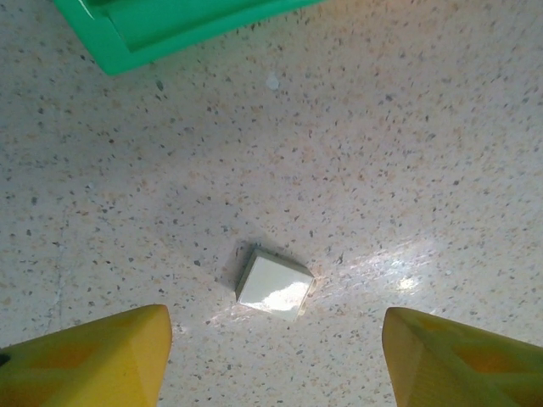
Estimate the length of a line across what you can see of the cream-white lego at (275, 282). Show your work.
True span ≈ 3.4 cm
Endpoints: (263, 310), (286, 258)
Span in pixels = √((286 - 263)² + (310 - 258)²) = 57 px
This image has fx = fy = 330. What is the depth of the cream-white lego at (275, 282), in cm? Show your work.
Depth = focal length × true span / span in pixels = 330 × 3.4 / 57 = 19.7 cm
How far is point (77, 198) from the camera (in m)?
0.19
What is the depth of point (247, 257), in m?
0.21
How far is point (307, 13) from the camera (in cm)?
18.9
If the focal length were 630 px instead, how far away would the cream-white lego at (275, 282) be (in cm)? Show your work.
Depth = focal length × true span / span in pixels = 630 × 3.4 / 57 = 37.6 cm
